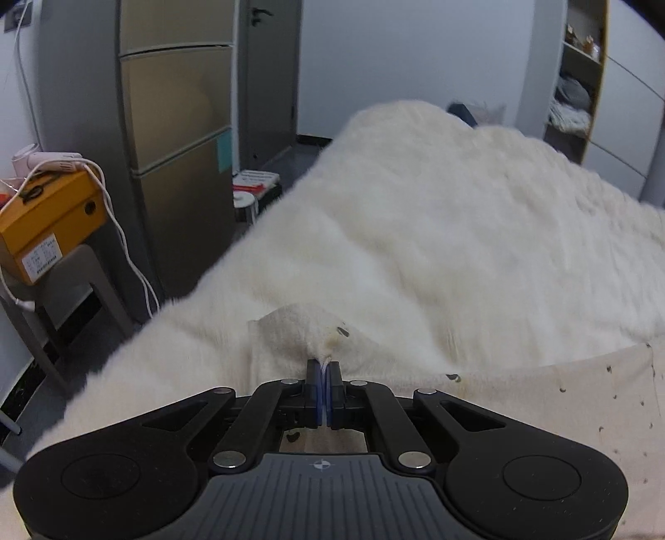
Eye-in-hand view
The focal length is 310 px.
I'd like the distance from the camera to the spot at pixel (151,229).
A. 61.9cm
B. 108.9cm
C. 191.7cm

A. 61.9cm

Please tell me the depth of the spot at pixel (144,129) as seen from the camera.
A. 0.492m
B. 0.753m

A. 0.492m

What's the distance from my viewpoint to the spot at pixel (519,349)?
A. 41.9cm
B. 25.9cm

B. 25.9cm

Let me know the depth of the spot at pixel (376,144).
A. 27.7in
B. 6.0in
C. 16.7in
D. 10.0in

A. 27.7in

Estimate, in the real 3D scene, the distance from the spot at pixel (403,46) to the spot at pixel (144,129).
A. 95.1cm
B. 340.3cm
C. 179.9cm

C. 179.9cm

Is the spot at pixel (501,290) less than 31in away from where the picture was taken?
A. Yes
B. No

A. Yes

